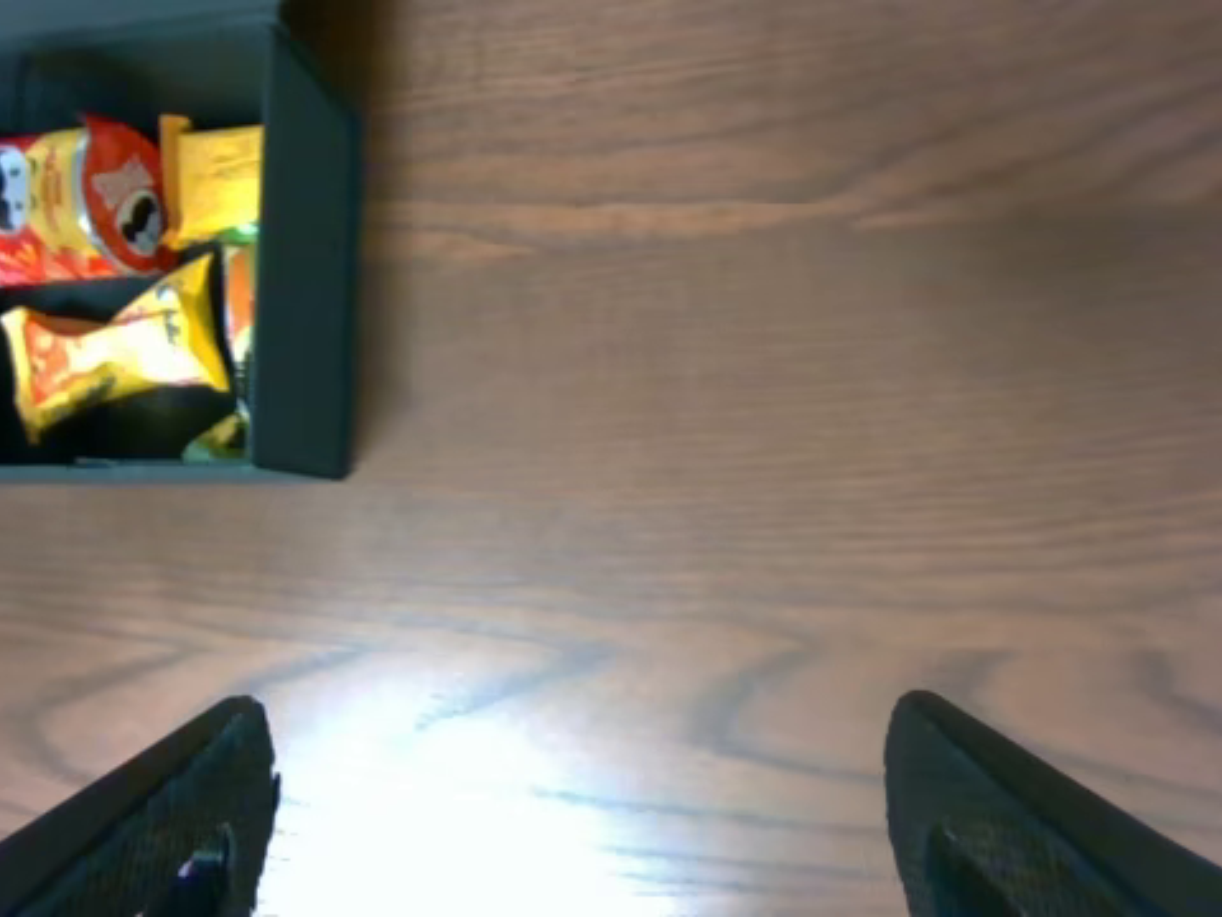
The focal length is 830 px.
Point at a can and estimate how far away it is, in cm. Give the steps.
Pixel: (24, 212)
Opposite edges: (17, 137), (35, 284)
Size in pixels = √((35 - 17)² + (284 - 137)²) = 148 px
Physical size ≈ 6.3 cm
Depth = focal length · physical size / size in pixels = 830 · 6.3 / 148 = 35.3 cm
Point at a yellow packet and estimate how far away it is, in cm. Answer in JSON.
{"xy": [85, 360], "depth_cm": 37.0}
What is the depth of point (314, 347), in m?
0.36
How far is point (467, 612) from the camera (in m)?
0.37
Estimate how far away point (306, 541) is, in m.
0.39
